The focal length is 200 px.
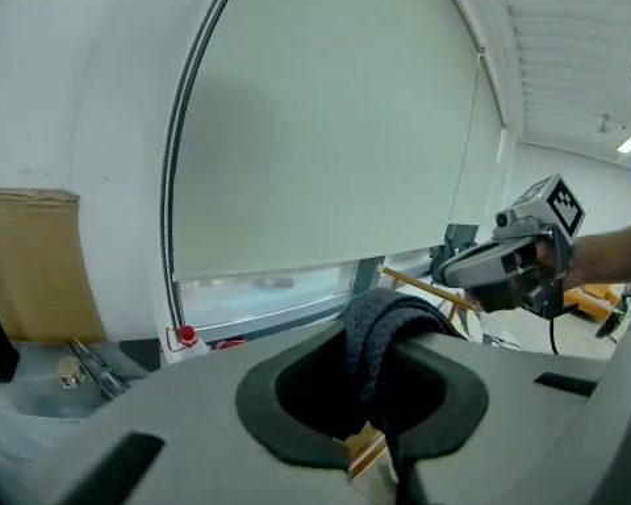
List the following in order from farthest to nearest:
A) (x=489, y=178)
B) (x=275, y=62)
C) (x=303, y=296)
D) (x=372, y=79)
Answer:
(x=489, y=178)
(x=303, y=296)
(x=372, y=79)
(x=275, y=62)

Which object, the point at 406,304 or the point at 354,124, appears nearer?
the point at 406,304

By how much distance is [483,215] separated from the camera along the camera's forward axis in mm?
2239

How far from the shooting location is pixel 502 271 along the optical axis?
0.485 ft

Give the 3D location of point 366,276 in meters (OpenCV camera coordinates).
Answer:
(0.284, 0.143, 1.108)

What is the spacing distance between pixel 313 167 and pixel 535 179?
13.430 feet

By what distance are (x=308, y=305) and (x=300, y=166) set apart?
718 mm

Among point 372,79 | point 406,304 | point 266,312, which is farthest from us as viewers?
point 266,312

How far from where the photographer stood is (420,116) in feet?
2.469

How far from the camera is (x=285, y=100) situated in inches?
17.85

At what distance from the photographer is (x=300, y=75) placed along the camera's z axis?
17.16 inches

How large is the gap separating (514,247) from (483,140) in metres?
2.251

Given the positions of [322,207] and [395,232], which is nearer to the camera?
[322,207]

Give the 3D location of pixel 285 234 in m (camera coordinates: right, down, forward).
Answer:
(-0.093, -0.054, 0.622)

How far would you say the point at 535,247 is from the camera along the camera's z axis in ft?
0.450

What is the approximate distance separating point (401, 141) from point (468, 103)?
1.062 meters

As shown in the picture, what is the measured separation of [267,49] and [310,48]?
0.139 metres

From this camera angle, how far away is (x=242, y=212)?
0.525 meters

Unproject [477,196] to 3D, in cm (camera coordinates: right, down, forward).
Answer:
(187.2, -60.9, 176.3)

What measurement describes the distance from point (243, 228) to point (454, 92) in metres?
1.495

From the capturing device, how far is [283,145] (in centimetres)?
50.7

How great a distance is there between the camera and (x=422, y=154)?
872 mm

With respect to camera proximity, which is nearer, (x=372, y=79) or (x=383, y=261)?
(x=372, y=79)
